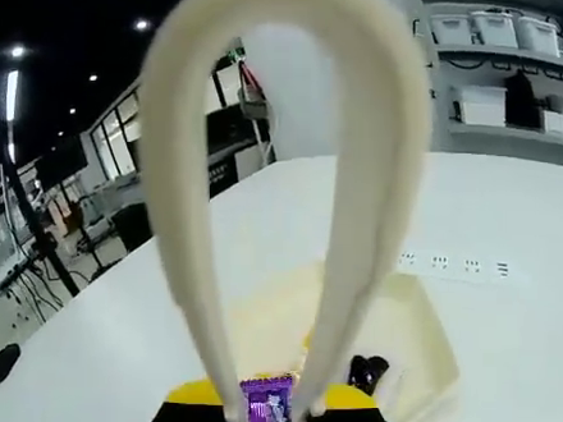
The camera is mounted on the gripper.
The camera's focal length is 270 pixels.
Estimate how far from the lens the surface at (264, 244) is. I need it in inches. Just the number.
17.1
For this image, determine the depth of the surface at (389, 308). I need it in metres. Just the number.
0.230
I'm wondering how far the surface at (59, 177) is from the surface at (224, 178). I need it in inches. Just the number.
59.8
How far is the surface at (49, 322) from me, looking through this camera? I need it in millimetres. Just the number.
369
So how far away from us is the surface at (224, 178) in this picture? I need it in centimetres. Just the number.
225.4
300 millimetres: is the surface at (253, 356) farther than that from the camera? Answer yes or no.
No
